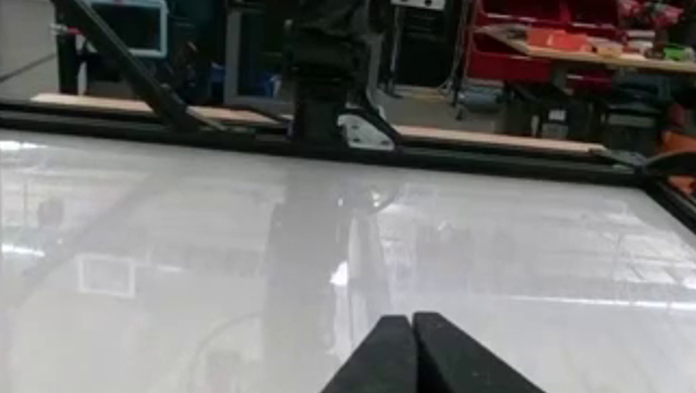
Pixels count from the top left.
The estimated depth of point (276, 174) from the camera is 69.9 cm.
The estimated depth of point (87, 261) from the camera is 48.3 cm.
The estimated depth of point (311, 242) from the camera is 55.6 cm.
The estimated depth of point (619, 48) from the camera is 322.3 cm.
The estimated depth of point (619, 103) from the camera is 311.1 cm.
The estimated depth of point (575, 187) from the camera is 76.7 cm.
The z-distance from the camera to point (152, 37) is 271.5 cm.
